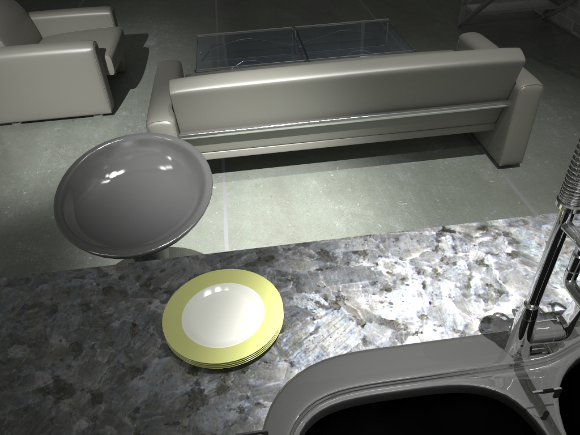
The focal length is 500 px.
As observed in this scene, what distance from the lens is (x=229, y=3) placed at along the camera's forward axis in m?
5.79

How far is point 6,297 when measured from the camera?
1.00 m

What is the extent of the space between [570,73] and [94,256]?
3729 mm

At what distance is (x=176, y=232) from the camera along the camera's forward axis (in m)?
1.37

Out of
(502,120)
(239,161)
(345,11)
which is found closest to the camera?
(502,120)

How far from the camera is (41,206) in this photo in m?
2.88

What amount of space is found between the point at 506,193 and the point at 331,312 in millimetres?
2194

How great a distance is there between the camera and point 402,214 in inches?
106

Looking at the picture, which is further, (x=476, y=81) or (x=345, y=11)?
(x=345, y=11)

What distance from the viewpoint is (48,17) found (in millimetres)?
3962

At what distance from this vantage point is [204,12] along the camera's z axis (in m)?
5.57

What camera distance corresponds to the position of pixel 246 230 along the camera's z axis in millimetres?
2637

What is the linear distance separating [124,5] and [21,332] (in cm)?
587

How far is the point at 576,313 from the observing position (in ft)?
2.59

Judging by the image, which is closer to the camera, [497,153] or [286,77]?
[286,77]

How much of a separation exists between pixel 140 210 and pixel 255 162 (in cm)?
171

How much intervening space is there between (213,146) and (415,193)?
1.16m

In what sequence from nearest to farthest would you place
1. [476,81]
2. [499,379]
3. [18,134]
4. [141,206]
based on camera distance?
[499,379], [141,206], [476,81], [18,134]

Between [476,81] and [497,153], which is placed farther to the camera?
[497,153]

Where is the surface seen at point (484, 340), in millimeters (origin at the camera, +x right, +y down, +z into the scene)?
(335, 211, 866)

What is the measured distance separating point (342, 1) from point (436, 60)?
3.56 meters

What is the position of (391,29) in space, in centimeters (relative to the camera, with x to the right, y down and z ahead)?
(84, -155, 415)

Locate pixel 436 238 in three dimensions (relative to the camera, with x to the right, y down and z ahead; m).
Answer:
(0.31, 0.05, 1.07)
